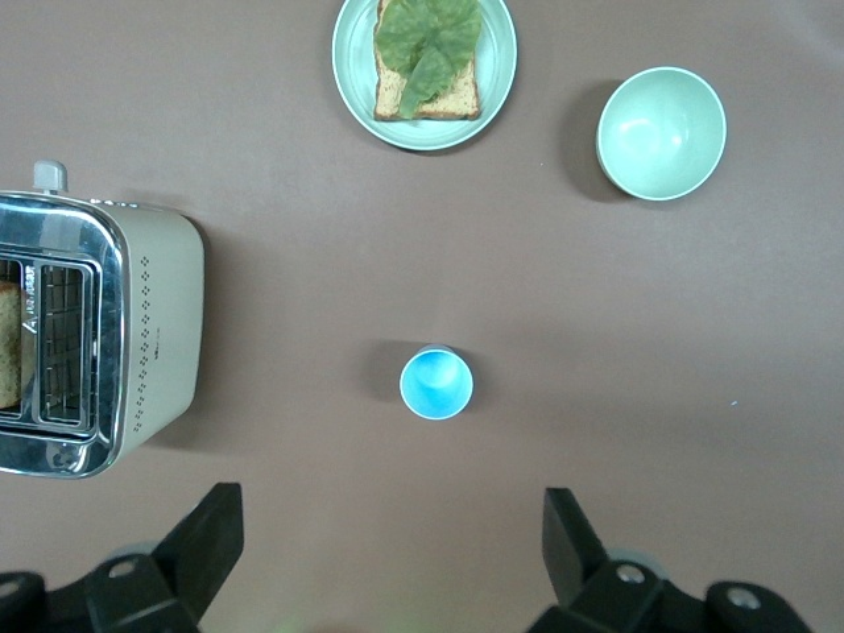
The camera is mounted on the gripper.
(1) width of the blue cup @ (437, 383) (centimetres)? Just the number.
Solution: 8.2
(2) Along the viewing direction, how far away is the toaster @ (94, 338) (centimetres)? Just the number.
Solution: 44.1
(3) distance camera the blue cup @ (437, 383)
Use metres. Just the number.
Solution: 0.624
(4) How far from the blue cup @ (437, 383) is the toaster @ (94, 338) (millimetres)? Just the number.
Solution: 358
